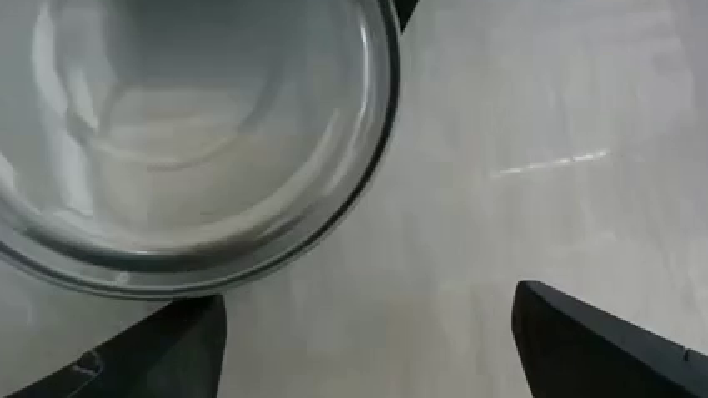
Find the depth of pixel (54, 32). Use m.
0.092 metres.

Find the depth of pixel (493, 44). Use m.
0.153 metres.

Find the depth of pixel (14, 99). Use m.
0.087 metres.

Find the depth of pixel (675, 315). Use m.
0.150 metres.

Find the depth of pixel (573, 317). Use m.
0.088 metres.

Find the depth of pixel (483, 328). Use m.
0.136 metres.

